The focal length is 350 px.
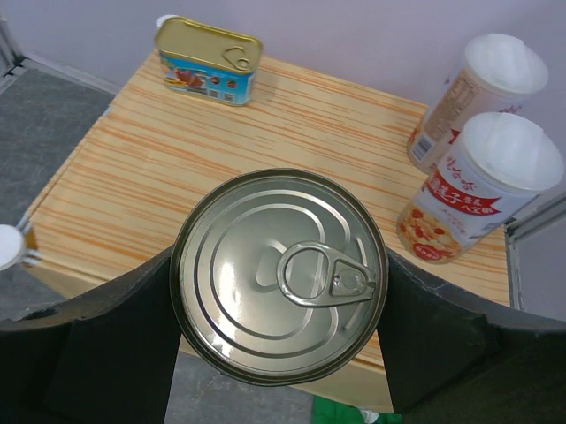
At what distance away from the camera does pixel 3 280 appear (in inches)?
20.67

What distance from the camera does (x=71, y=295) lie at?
334 mm

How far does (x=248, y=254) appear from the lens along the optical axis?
117 millimetres

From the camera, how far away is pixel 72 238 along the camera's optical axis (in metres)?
0.270

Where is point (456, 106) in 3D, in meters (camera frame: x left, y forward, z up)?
(-0.148, 0.292, 0.091)

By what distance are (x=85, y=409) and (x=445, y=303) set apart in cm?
8.3

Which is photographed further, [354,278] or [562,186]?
[562,186]

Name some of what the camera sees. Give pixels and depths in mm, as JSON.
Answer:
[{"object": "gold-lidded tin", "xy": [209, 60], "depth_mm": 325}, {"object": "round silver-lidded tin", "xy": [279, 276], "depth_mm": 114}]

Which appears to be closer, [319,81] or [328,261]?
[328,261]

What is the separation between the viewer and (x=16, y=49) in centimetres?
75.3

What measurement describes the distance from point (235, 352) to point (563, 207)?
788 mm

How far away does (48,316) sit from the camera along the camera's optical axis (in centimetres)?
7.3

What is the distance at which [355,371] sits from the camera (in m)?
0.280

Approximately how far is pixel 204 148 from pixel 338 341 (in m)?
0.265

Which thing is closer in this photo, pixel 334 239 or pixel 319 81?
pixel 334 239

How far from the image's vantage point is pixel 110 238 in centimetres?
27.5

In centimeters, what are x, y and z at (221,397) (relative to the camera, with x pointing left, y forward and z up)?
(9.0, 50.1, -27.0)

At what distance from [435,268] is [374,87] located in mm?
365
